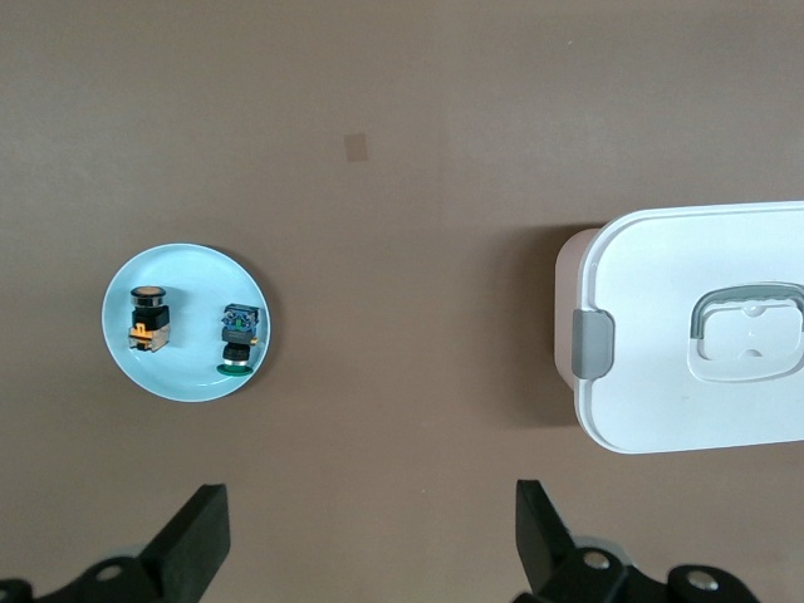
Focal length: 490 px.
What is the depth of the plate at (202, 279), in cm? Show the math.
Actual size ~ 18.6 cm
Opposite edges: (102, 322), (269, 322)
Apparent size = 269 - 102 = 167 px
Distance from the camera = focal length * actual size / apparent size = 490 * 18.6 / 167 = 54.6 cm
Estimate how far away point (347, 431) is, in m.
0.61
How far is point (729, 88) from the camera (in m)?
0.56
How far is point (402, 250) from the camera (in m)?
0.57
